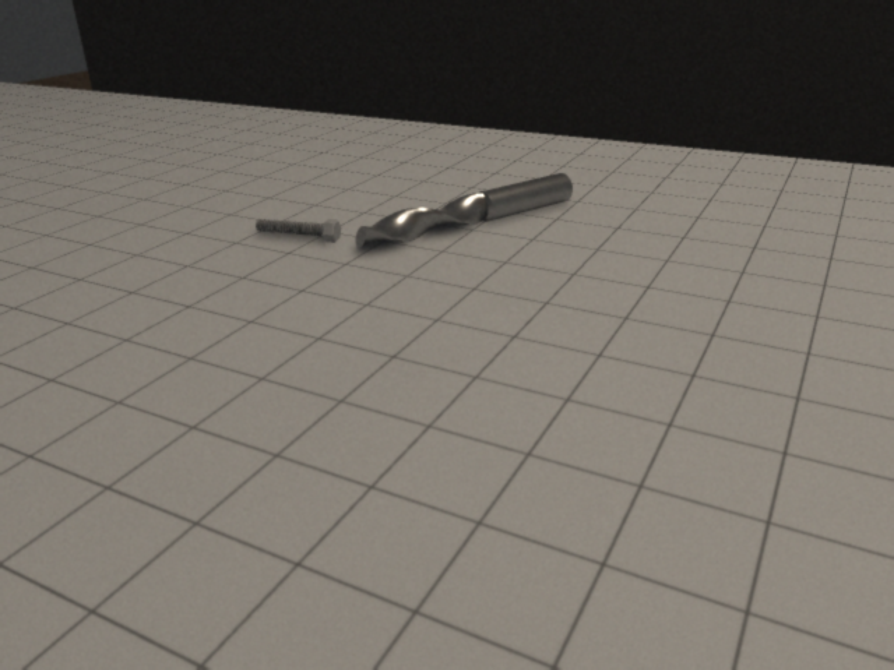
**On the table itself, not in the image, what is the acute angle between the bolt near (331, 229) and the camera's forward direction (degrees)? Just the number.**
74

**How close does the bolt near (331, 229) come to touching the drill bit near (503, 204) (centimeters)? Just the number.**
1

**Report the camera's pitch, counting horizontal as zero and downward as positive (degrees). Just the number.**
27

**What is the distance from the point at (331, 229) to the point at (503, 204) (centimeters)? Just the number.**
7

